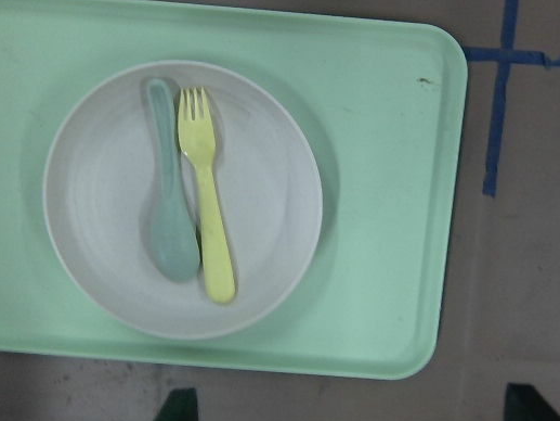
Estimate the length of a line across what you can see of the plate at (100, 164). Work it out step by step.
Real size: about 19.9 cm
Edges: (102, 306), (263, 91)
Size in pixels = sqrt((263 - 102)^2 + (306 - 91)^2) = 269 px
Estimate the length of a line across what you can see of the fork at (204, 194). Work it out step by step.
Real size: about 16.0 cm
Edges: (190, 88), (219, 302)
Size in pixels = sqrt((219 - 190)^2 + (302 - 88)^2) = 216 px
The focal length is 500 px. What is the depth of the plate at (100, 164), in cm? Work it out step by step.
Distance from the camera = focal length * real size / size in pixels = 500 * 19.9 / 269 = 37.0 cm
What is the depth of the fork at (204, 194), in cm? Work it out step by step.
Distance from the camera = focal length * real size / size in pixels = 500 * 16.0 / 216 = 37.0 cm
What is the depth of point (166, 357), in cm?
39.7
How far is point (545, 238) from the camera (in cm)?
39.1
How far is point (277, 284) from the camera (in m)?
0.385
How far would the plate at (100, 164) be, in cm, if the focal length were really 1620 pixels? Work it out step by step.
Distance from the camera = focal length * real size / size in pixels = 1620 * 19.9 / 269 = 119.8 cm
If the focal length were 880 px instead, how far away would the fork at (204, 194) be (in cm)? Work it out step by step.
Distance from the camera = focal length * real size / size in pixels = 880 * 16.0 / 216 = 65.2 cm
